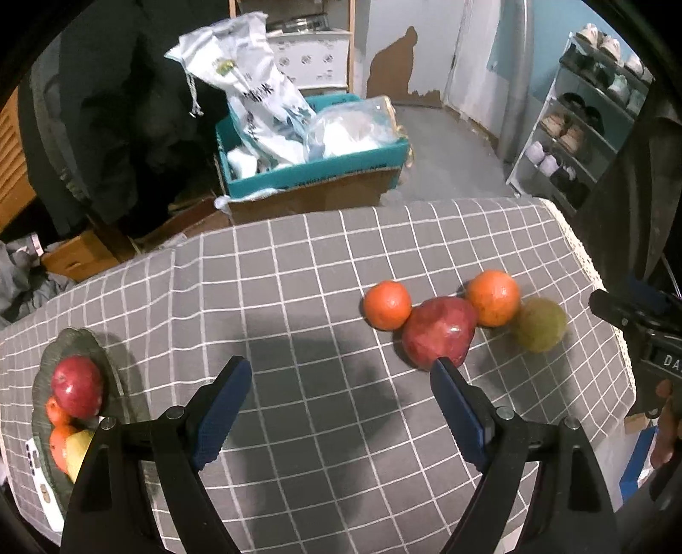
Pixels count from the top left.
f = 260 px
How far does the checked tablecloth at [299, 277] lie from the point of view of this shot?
10.6 in
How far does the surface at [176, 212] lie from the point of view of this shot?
26.1 in
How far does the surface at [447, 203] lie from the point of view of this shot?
12.5 in
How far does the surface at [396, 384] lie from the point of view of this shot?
9.1 in
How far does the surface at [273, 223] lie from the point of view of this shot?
11.1 in
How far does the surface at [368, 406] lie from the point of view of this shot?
8.6 in
